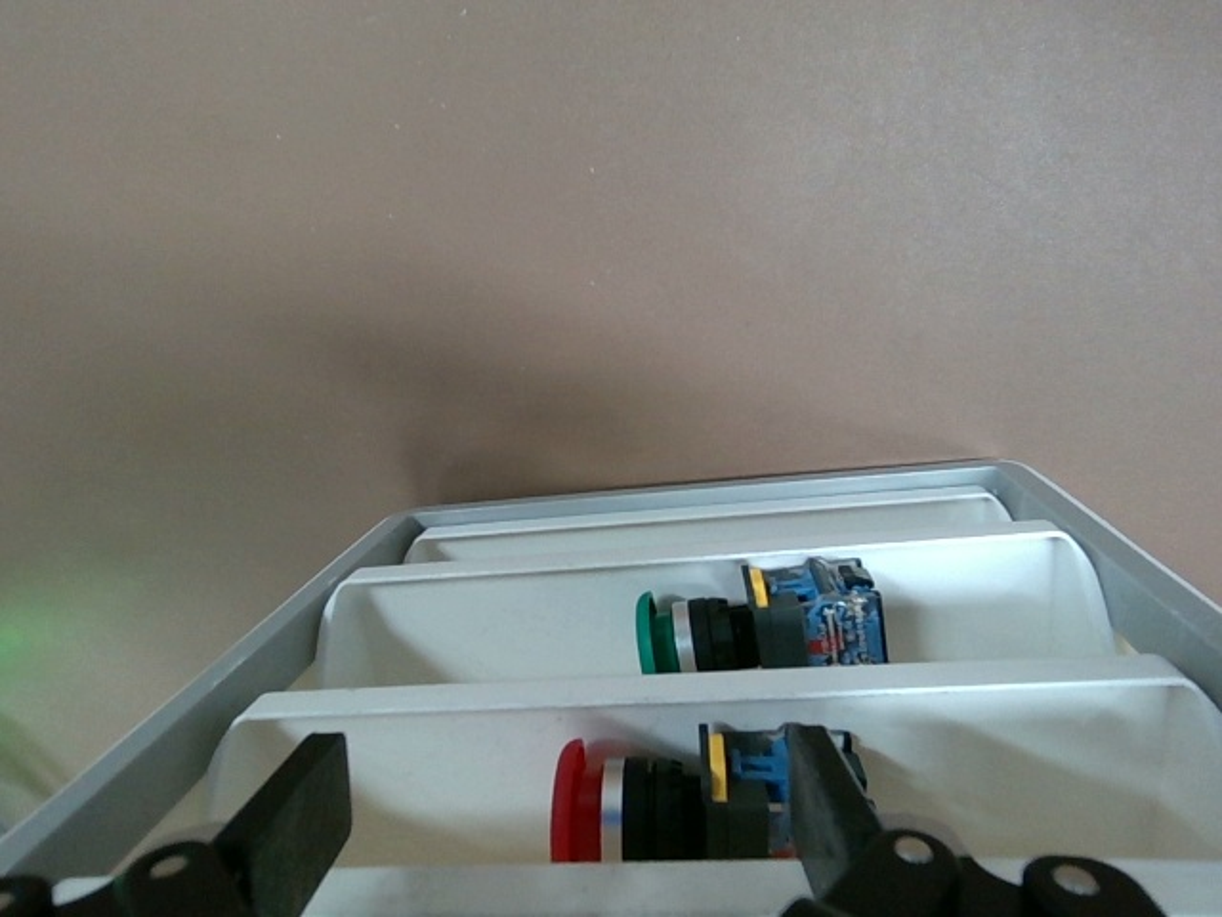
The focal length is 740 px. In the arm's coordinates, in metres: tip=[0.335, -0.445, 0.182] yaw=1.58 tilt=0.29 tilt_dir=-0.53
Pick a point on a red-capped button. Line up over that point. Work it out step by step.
Red-capped button: pixel (659, 801)
Spot straight below the gripper: (570, 746)
Gap right in the image ≈ 0.020 m
Gap up in the image ≈ -0.019 m
Image right, in the arm's axes = (cos(yaw), sin(yaw)) = (cos(1.58), sin(1.58)) = (-0.009, 1.000)
Image up, in the arm's axes = (-sin(yaw), cos(yaw)) = (-1.000, -0.009)
Move = gap right * image right + gap up * image up = 0.020 * (-0.009, 1.000) + (-0.019) * (-1.000, -0.009) = (0.019, 0.020) m
Target = tip + move = (0.335, -0.445) + (0.019, 0.020) = (0.354, -0.425) m
Length of the move = sqrt(0.019^2 + 0.020^2) = 0.028 m
Lined up before the move (within 0.02 m)? 0.028 >= 0.02, so no
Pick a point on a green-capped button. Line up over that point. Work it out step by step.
Green-capped button: pixel (757, 631)
Spot straight below the gripper: (570, 746)
Gap right in the image ≈ 0.043 m
Gap up in the image ≈ -0.008 m (measured parallel to the ground, though from here the point appears above the landing spot)
Image right, in the arm's axes = (cos(yaw), sin(yaw)) = (cos(1.58), sin(1.58)) = (-0.009, 1.000)
Image up, in the arm's axes = (-sin(yaw), cos(yaw)) = (-1.000, -0.009)
Move = gap right * image right + gap up * image up = 0.043 * (-0.009, 1.000) + (-0.008) * (-1.000, -0.009) = (0.008, 0.043) m
Target = tip + move = (0.335, -0.445) + (0.008, 0.043) = (0.343, -0.402) m
Length of the move = sqrt(0.008^2 + 0.043^2) = 0.044 m
Lined up before the move (within 0.02 m)? 0.044 >= 0.02, so no
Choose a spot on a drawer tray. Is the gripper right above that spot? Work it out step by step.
Drawer tray: pixel (442, 765)
Spot straight below the gripper: (570, 746)
Gap right in the image ≈ -0.043 m
Gap up in the image ≈ -0.033 m
Image right, in the arm's axes = (cos(yaw), sin(yaw)) = (cos(1.58), sin(1.58)) = (-0.009, 1.000)
Image up, in the arm's axes = (-sin(yaw), cos(yaw)) = (-1.000, -0.009)
Move = gap right * image right + gap up * image up = -0.043 * (-0.009, 1.000) + (-0.033) * (-1.000, -0.009) = (0.033, -0.043) m
Target = tip + move = (0.335, -0.445) + (0.033, -0.043) = (0.368, -0.488) m
Length of the move = sqrt(0.033^2 + (-0.043)^2) = 0.054 m
Lined up (within 0.02 m)? 0.054 >= 0.02, so no
